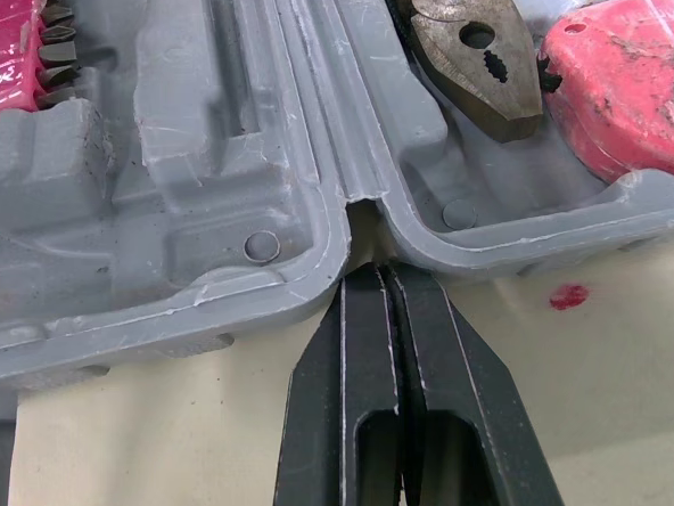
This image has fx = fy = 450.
How much distance separates the camera from the point at (68, 14)? -> 0.124 m
Please tell me the depth of the point at (606, 107) as seen from the camera. -> 0.098 m
Q: distance between the point at (174, 169) and the point at (27, 43)? -> 0.057 m
What is the Euclidean distance between the point at (606, 107) and the point at (150, 476)? -> 0.125 m
Quick check: how far is the point at (214, 480) from the point at (649, 207)? -> 0.104 m
Could you check if the point at (214, 480) is closer to the camera than 0.13 m? -> yep
Quick one: depth of the point at (150, 476)? -> 0.090 m
Is the point at (649, 207) nearer to the point the photo was taken from than the point at (27, 43)? -> yep
